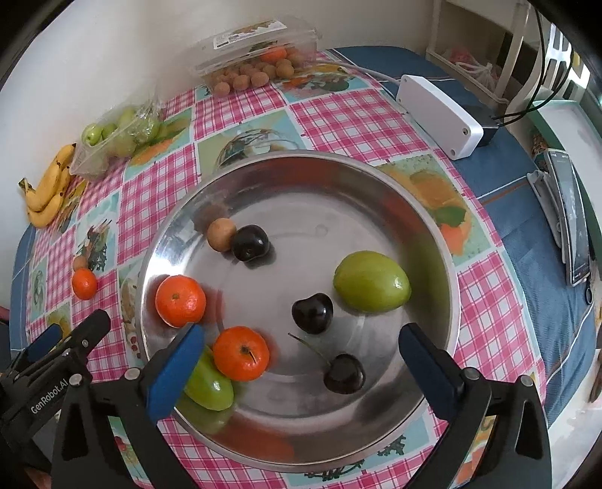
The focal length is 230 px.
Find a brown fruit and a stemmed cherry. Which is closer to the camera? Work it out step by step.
Brown fruit: pixel (221, 234), depth ≈ 16.9 cm
Stemmed cherry: pixel (344, 373), depth ≈ 12.9 cm
Comparison: 12.9 < 16.9
Closer to the camera: stemmed cherry
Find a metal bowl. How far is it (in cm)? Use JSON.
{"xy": [433, 226], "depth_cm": 13.8}
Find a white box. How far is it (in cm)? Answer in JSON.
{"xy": [438, 115], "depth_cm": 17.7}
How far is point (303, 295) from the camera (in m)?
0.168
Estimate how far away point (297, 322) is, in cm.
14.9
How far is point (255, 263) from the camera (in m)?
0.181
